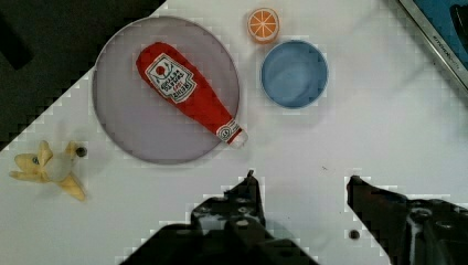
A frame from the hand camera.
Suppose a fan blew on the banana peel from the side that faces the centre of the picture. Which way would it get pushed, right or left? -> left
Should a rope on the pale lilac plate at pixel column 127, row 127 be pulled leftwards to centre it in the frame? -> no
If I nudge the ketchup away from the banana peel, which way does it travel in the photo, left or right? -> right
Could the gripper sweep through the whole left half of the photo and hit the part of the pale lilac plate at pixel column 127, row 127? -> yes
